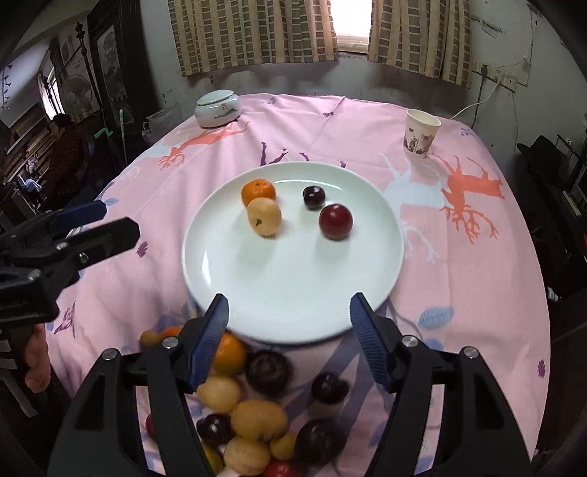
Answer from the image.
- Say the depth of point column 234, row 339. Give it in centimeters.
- 17.6 cm
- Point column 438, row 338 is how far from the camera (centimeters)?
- 17.9 cm
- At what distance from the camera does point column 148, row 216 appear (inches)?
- 13.3 in
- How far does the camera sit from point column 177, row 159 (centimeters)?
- 45.3 cm
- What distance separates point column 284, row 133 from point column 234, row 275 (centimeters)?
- 35.8 cm
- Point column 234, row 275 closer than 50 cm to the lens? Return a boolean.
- True
